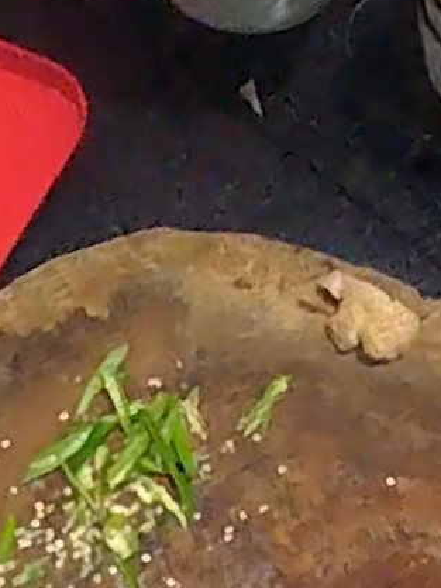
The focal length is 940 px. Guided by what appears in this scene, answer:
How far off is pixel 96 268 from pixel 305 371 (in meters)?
0.122

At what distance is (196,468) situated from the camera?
451 mm

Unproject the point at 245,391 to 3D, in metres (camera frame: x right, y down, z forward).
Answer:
(0.012, 0.048, 0.466)

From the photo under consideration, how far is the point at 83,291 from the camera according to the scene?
49.5 cm

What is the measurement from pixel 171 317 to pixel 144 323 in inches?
0.55

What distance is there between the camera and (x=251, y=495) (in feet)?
1.459

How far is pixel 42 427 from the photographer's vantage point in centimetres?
46.6

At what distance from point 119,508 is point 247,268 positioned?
0.139 meters

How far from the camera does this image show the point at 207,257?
499 mm

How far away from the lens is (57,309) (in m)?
0.493

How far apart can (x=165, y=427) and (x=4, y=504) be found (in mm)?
84

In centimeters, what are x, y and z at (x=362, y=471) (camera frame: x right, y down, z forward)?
(6.8, 8.5, 44.5)

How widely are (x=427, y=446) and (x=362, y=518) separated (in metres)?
0.048

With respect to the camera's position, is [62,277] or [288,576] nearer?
[288,576]

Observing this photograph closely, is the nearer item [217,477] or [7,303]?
[217,477]

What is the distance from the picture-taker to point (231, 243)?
503 millimetres

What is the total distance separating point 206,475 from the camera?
0.450 meters

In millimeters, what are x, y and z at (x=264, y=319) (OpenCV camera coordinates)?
(22, 13, 482)

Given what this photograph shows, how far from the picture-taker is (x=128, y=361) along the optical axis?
477mm

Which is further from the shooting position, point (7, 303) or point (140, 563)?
point (7, 303)

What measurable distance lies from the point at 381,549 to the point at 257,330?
126 mm
